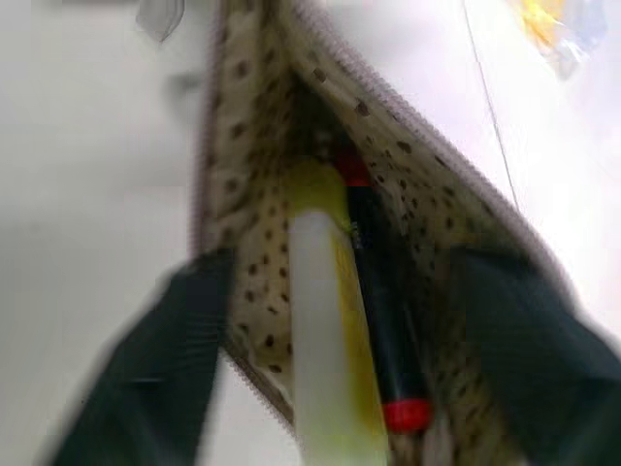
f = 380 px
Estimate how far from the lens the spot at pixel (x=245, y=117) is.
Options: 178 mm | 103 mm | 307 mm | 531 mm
103 mm
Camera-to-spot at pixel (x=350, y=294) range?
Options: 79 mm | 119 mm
119 mm
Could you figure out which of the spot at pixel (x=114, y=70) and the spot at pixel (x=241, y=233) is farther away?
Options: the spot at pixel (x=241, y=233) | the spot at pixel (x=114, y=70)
the spot at pixel (x=114, y=70)
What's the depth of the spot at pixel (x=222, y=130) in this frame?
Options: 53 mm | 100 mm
100 mm
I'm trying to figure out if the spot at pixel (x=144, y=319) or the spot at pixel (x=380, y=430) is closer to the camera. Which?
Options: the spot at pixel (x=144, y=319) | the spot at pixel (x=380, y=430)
the spot at pixel (x=144, y=319)
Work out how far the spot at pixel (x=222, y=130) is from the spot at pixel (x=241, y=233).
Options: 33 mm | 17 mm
33 mm
